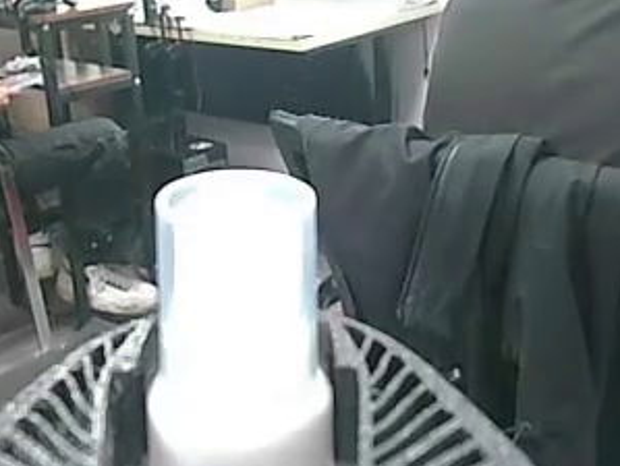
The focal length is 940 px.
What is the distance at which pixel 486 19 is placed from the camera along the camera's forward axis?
0.799 m

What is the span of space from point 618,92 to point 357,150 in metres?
0.202

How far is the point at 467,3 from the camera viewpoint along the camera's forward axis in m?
0.820

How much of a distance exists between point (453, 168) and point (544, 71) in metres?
0.126

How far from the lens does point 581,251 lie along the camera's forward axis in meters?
0.663

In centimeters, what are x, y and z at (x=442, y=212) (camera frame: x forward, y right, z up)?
(70.3, 9.9, 1.6)

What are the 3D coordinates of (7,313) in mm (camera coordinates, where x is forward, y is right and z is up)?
(2191, -704, -187)

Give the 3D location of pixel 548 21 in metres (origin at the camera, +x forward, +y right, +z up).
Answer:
(0.761, 0.194, 0.172)

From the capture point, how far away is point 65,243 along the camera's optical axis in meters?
2.115

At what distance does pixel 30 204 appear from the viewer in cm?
200.0

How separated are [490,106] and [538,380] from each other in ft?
0.734

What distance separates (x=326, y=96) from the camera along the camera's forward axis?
2.528m

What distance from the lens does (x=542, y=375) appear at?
0.698 meters

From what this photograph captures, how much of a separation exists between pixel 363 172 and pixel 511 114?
0.130 meters

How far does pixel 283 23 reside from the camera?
2248mm

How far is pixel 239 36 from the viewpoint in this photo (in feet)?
7.110
